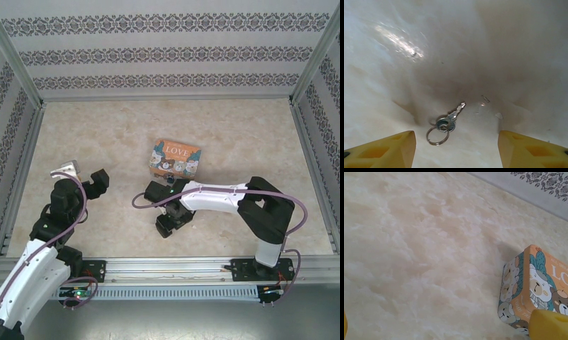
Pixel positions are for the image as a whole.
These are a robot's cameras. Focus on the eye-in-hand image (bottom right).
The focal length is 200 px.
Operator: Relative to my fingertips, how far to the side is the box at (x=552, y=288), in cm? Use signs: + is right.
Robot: 17.7
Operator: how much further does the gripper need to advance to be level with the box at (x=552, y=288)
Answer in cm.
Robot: 17.4
